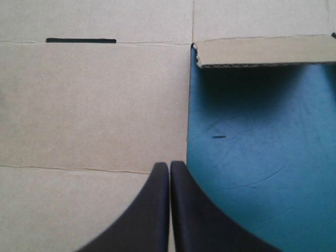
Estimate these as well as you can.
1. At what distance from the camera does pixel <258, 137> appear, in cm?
Measured from the camera, pixel <258, 137> is 18.3 centimeters away.
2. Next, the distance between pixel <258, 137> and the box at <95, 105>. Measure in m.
The Euclidean distance from pixel <258, 137> to the box at <95, 105> measures 0.121 meters.
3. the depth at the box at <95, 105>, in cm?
The depth of the box at <95, 105> is 19.7 centimeters.
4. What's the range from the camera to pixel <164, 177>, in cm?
Relative to the camera, pixel <164, 177> sits at a depth of 9.9 centimeters.
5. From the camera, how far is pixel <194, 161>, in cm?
Seen from the camera, pixel <194, 161> lies at a depth of 18.2 centimeters.
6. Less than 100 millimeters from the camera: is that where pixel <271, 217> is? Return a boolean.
false
